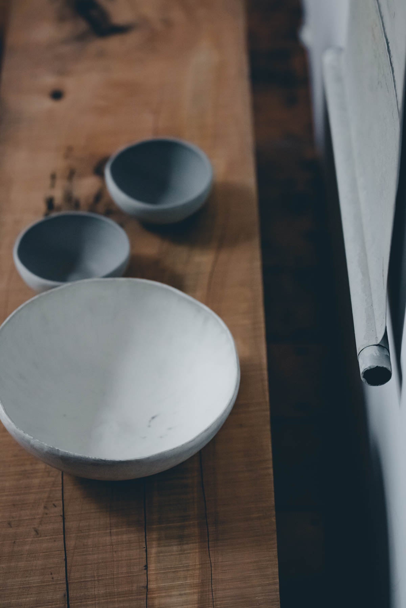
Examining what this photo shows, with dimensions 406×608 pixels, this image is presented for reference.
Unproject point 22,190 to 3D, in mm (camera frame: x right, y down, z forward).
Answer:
(-331, -208, 1131)

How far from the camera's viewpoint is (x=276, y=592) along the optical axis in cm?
71

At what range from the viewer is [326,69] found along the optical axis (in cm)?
127

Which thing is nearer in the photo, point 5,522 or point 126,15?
point 5,522

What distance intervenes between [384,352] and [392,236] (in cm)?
14

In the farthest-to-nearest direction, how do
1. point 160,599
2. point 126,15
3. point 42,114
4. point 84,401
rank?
point 126,15
point 42,114
point 84,401
point 160,599

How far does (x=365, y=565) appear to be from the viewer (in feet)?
3.30

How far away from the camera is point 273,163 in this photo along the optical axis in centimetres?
187

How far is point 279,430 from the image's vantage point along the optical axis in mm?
1284

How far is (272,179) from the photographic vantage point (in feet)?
5.95

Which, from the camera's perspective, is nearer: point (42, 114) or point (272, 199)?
point (42, 114)

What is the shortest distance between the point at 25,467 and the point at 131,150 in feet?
2.03

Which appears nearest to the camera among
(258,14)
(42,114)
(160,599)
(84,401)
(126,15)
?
(160,599)

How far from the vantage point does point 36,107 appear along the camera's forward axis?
129cm

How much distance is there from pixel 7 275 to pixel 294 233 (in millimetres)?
888

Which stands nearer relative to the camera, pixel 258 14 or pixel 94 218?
pixel 94 218

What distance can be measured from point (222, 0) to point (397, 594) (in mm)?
1392

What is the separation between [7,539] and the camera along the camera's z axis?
74 cm

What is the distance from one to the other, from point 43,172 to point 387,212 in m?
0.70

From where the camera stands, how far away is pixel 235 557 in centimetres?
73

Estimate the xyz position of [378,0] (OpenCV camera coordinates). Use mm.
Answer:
(228, -394, 799)

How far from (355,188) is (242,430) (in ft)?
1.41

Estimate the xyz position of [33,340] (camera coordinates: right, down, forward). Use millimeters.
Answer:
(-237, 51, 862)
